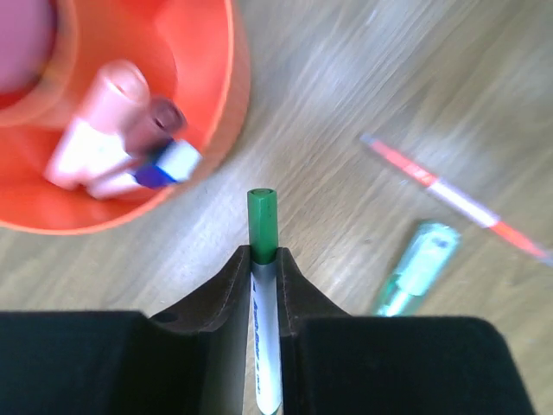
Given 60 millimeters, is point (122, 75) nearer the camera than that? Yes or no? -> no
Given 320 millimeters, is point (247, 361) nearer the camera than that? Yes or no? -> yes
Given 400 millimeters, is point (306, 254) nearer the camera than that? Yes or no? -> yes
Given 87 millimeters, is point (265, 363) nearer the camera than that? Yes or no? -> no
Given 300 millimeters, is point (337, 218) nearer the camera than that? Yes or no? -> yes
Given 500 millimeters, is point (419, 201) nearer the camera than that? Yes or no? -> yes
